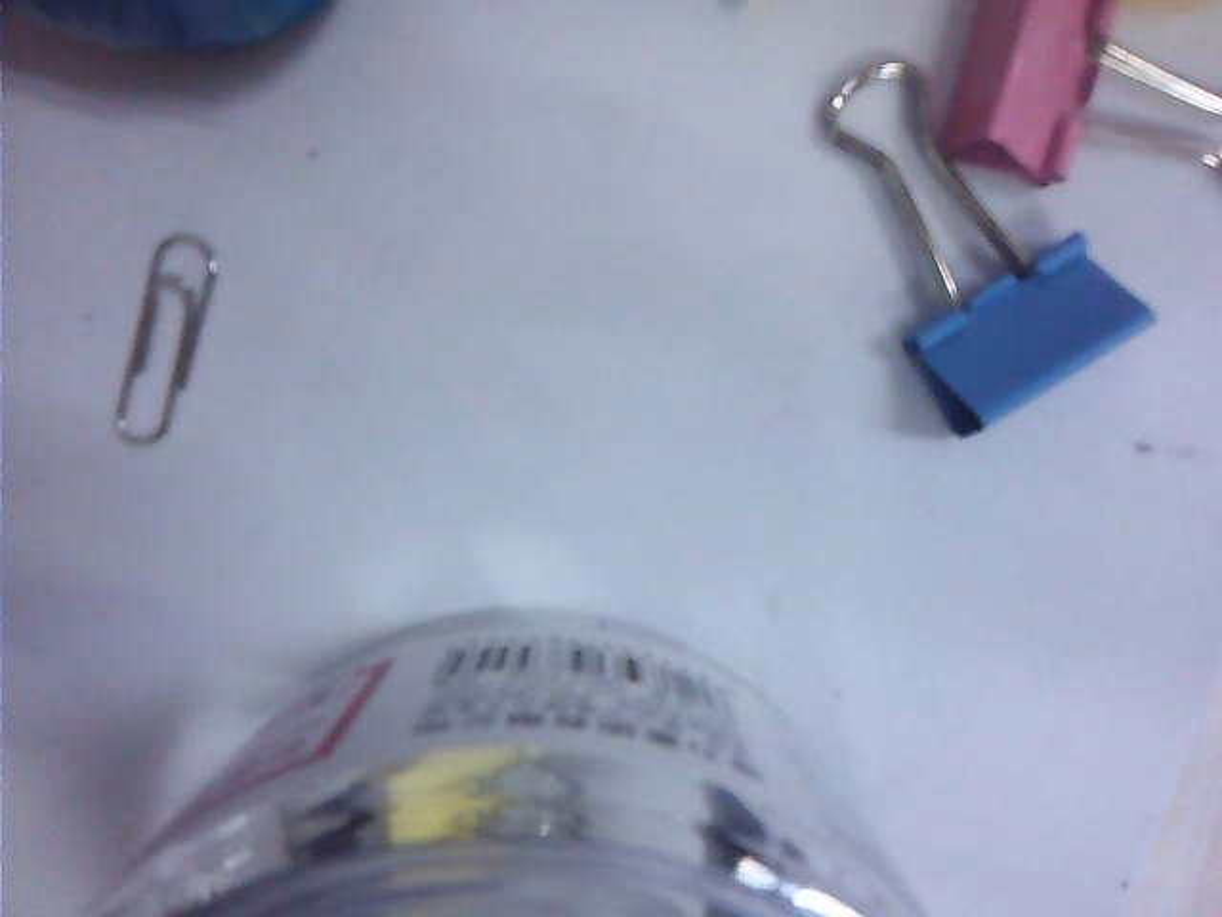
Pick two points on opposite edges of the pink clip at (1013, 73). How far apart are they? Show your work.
True size ≈ 1.6 cm
Edge pixels: (965, 60), (1089, 95)
Apparent size = sqrt((1089 - 965)^2 + (95 - 60)^2) = 129 px
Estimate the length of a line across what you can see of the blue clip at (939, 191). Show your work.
True size ≈ 4.7 cm
Edge pixels: (865, 72), (1058, 381)
Apparent size = sqrt((1058 - 865)^2 + (381 - 72)^2) = 364 px
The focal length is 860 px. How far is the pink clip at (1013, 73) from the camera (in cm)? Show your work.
Distance from the camera = focal length * true size / apparent size = 860 * 1.6 / 129 = 10.7 cm
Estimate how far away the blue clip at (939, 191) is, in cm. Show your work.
Distance from the camera = focal length * true size / apparent size = 860 * 4.7 / 364 = 11.1 cm
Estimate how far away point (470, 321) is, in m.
0.115
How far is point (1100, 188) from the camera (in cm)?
11.8
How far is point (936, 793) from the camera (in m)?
0.126
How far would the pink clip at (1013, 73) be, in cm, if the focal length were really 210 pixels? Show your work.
Distance from the camera = focal length * true size / apparent size = 210 * 1.6 / 129 = 2.6 cm
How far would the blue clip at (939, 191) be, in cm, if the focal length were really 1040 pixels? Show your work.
Distance from the camera = focal length * true size / apparent size = 1040 * 4.7 / 364 = 13.4 cm
